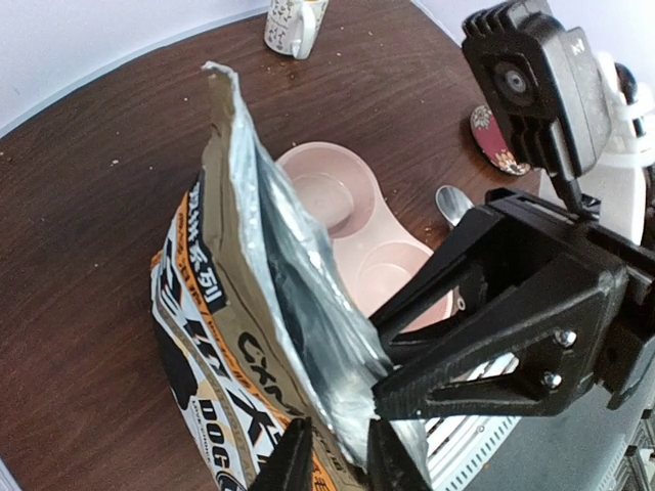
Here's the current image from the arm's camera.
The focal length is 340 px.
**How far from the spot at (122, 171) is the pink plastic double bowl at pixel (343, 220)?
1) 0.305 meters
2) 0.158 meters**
1

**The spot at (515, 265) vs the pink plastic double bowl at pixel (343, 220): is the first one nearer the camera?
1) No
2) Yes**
2

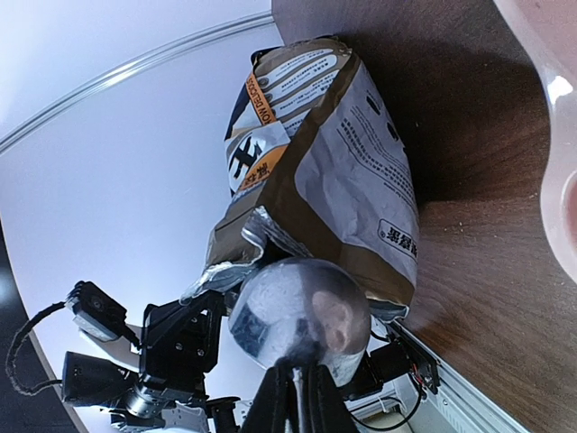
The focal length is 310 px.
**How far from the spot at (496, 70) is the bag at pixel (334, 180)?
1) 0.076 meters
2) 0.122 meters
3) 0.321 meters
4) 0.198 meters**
2

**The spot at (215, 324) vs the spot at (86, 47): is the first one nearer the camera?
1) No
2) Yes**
2

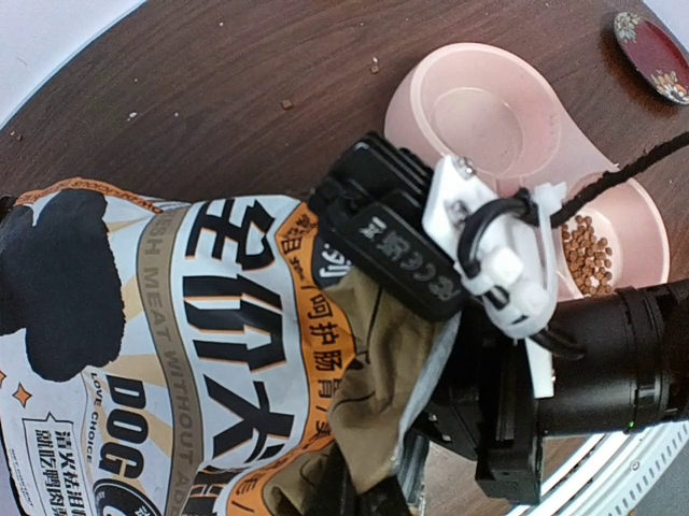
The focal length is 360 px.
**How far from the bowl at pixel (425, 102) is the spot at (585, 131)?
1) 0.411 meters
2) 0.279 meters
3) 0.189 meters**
3

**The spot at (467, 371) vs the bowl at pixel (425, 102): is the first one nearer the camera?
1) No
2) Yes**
2

